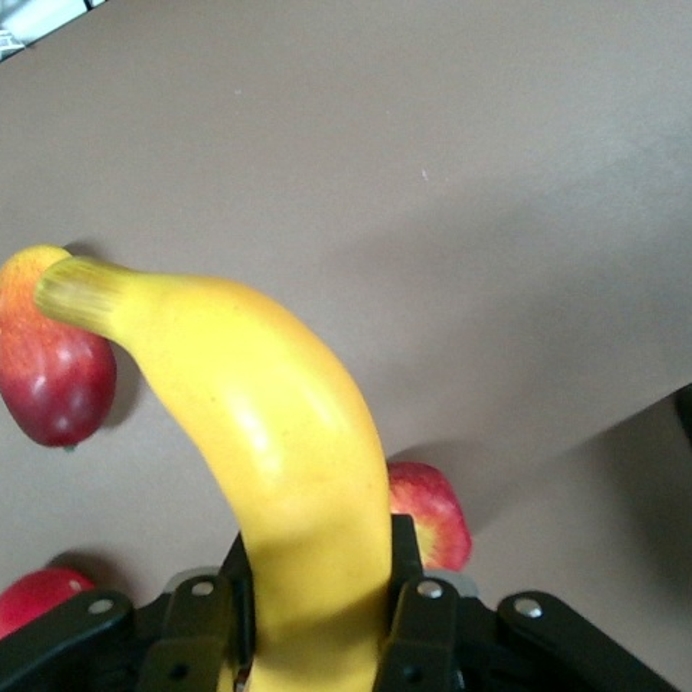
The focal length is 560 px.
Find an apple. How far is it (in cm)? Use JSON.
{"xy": [421, 490], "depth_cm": 31.1}
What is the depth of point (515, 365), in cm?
36.1
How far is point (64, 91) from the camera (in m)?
0.358
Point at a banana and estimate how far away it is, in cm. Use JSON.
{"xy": [274, 411], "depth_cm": 11.2}
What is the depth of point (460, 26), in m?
0.347
